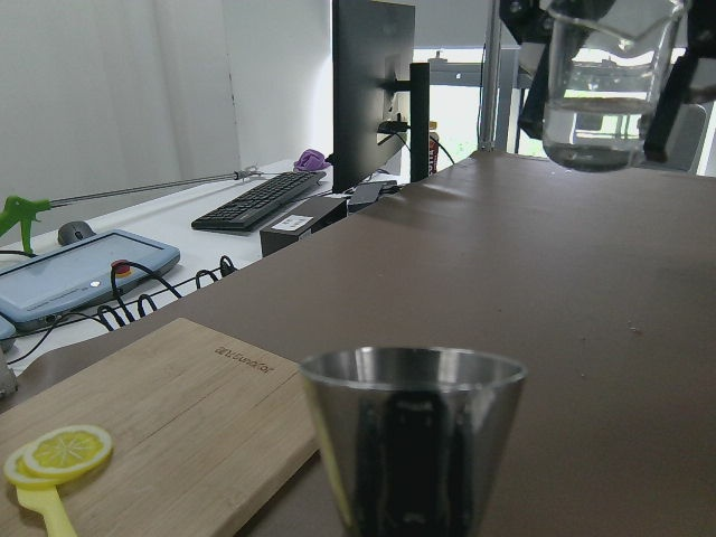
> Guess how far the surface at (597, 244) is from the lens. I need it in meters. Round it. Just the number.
0.78
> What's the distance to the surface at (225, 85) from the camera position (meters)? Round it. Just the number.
2.24
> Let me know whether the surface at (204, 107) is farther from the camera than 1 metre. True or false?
true
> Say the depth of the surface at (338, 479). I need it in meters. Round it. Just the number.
0.15
